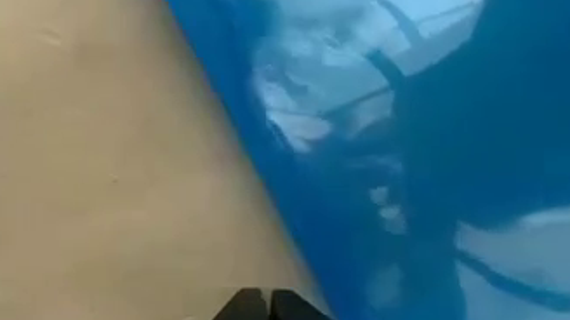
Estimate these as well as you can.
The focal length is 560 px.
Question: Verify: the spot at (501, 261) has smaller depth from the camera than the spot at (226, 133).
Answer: no

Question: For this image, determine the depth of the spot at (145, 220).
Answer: 0.093 m

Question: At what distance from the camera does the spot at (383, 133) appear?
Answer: 0.108 m

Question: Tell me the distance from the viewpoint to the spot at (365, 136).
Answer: 0.107 m

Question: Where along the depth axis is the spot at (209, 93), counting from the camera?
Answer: 0.091 m

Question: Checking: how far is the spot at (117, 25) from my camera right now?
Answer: 0.088 m

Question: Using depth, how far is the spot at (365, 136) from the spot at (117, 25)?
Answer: 0.048 m

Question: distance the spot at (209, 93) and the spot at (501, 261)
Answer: 0.072 m

